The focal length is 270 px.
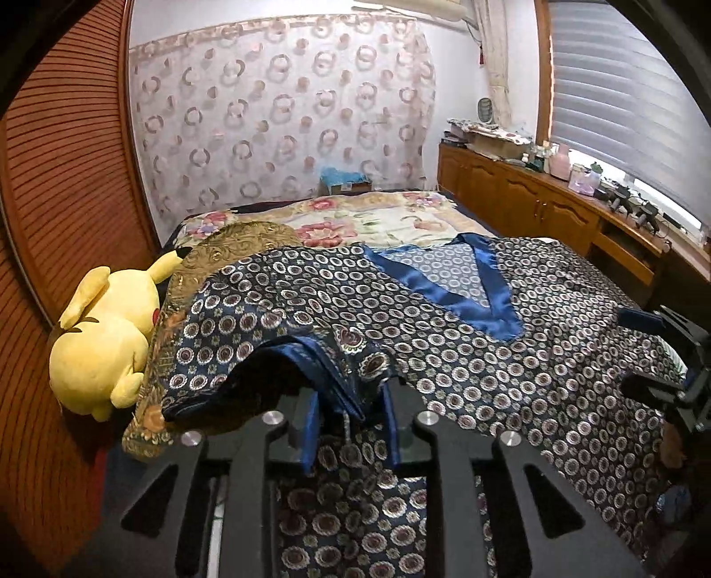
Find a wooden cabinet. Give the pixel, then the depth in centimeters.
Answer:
(556, 214), 116.5 centimeters

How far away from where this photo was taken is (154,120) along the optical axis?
4.135 feet

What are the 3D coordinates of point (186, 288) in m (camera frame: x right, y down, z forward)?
(-0.186, -0.008, 0.265)

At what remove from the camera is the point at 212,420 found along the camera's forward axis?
143 millimetres

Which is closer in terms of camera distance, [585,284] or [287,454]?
[287,454]

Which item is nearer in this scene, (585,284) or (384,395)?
(384,395)

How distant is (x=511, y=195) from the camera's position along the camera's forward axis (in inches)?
57.62

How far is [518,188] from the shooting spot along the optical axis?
138.3cm

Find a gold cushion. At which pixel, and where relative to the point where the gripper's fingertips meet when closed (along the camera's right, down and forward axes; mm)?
(236, 245), offset (-147, -98, 188)

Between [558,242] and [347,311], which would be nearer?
[347,311]

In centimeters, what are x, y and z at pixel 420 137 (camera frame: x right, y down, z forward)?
(55.3, -129.3, 192.5)

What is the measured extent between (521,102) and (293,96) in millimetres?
1737

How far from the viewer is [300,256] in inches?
12.49

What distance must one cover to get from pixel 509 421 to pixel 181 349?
0.270 meters

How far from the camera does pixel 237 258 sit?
30.4 centimetres

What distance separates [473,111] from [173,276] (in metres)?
2.661

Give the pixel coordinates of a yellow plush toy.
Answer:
[107,343]

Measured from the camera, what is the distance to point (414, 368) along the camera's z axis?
0.777 feet

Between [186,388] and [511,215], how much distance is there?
1.880 metres

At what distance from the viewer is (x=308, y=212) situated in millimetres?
1270
